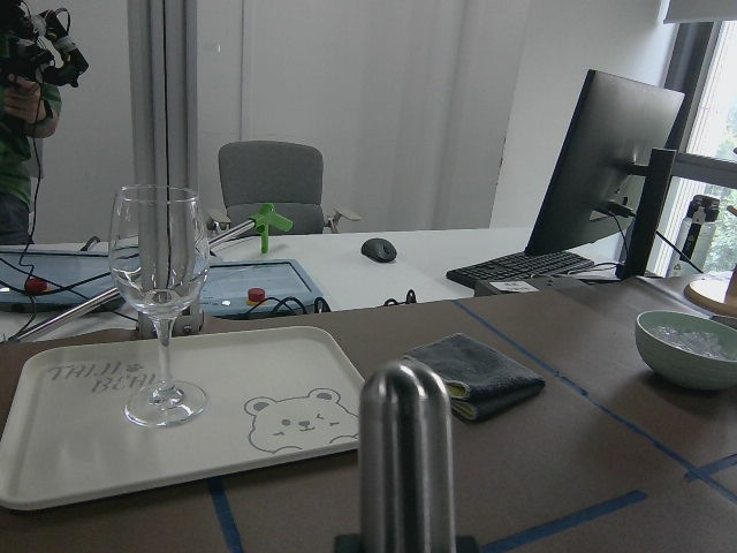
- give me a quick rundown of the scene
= A brown work surface holds a pale tray with a bear drawing and a wine glass on it, a folded grey cloth, and a light green bowl. Behind it is a white desk with a monitor, keyboard and mouse, plus an office chair. A rounded metal piece stands up in the foreground, and someone in green is partly visible at the left edge.
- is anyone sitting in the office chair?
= No, the chair is empty.
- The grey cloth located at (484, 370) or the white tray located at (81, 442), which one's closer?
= white tray
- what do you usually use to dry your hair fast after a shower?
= A hair dryer
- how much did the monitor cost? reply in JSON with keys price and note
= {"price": null, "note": "can't tell the price from a photo"}
